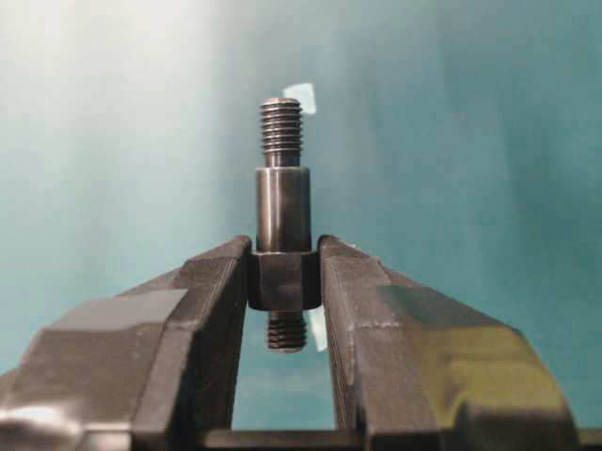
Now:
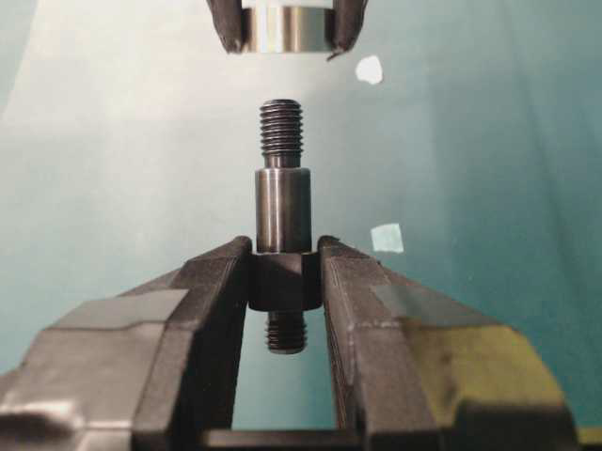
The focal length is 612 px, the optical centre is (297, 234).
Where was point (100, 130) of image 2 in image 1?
out of view
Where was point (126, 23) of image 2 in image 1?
out of view
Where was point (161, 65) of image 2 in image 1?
out of view
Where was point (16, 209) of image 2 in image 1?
out of view
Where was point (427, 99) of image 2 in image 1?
out of view
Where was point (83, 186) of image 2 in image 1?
out of view
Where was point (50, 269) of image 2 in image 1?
out of view
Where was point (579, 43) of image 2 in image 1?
out of view
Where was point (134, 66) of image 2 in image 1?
out of view
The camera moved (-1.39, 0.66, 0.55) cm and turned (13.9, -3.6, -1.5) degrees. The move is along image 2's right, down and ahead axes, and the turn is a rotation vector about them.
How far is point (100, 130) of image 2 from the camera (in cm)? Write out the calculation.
Same point in image 1: out of view, so can't triangulate
Estimated depth ≈ 26.5 cm
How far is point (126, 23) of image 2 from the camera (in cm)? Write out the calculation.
Same point in image 1: out of view, so can't triangulate
Estimated depth ≈ 29.2 cm
